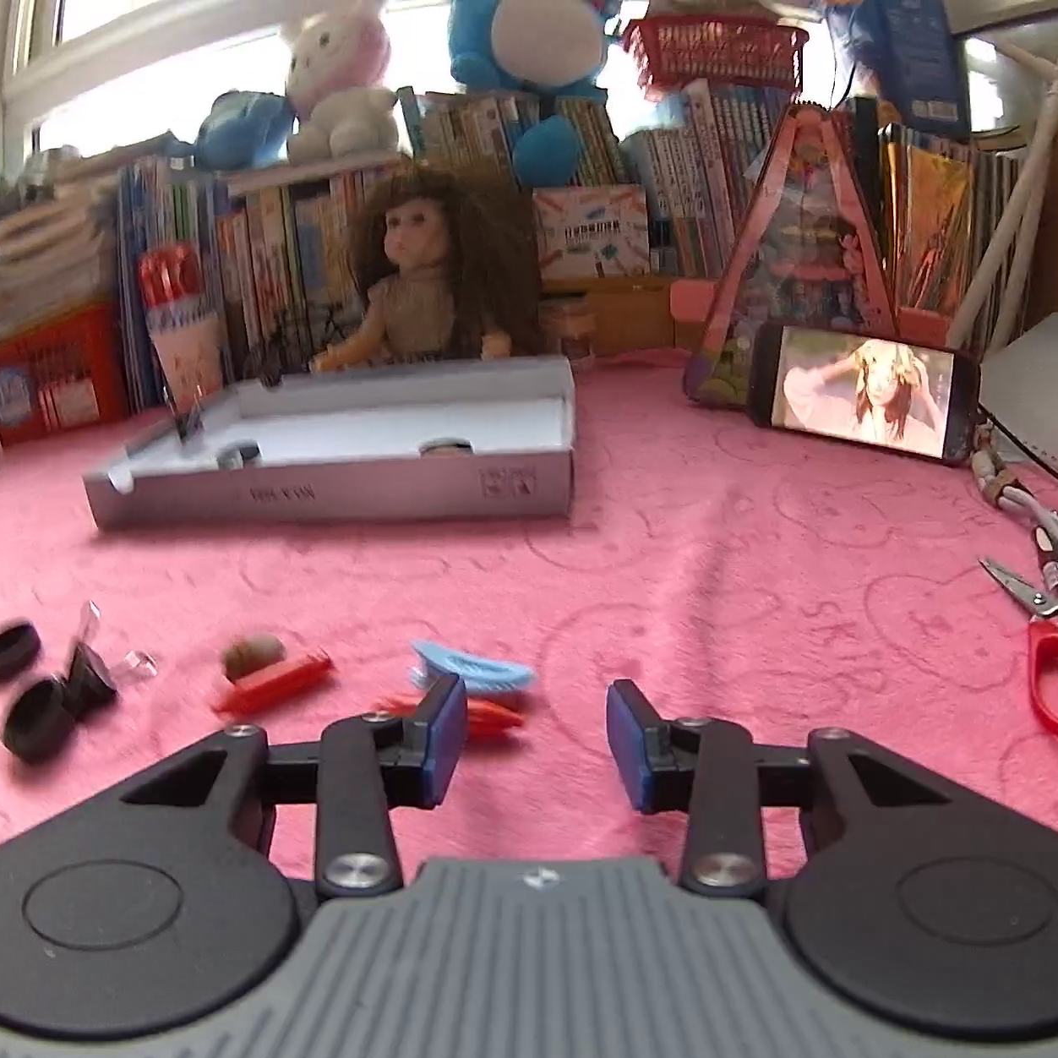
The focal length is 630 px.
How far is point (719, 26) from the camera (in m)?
0.51
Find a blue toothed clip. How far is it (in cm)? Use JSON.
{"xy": [482, 677], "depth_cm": 19.0}
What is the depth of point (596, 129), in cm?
58.9
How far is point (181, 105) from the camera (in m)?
0.64
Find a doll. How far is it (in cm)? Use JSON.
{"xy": [440, 246], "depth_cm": 50.9}
